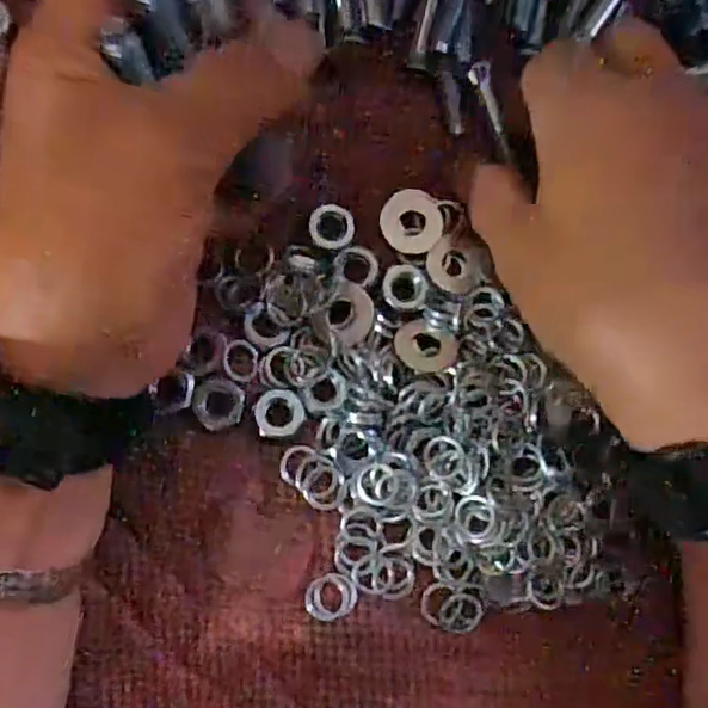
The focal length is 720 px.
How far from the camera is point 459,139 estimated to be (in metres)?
0.264

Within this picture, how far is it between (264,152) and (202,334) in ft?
0.213

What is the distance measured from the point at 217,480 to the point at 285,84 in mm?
136

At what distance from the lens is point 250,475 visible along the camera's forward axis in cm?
23.8

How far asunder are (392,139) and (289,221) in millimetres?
50

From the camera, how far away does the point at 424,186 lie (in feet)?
0.857

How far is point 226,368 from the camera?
0.781 ft

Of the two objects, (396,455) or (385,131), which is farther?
(385,131)

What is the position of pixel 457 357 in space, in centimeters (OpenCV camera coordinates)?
(3.5, 0.1, 24.3)

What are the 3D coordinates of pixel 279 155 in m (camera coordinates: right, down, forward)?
(-0.025, -0.067, 0.249)

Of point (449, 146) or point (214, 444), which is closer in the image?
point (214, 444)

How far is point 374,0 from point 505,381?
142 millimetres

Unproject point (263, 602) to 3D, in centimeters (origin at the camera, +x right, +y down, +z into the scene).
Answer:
(-3.0, 8.1, 23.3)

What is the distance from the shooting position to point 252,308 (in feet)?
0.798

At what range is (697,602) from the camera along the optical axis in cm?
24.2

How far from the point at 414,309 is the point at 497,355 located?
3.2 cm

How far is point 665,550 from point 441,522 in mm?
80

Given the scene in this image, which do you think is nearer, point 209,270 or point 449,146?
point 209,270

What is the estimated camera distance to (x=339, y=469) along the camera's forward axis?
0.238 metres

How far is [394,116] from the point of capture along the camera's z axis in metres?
0.264

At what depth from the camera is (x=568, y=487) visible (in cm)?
24.2
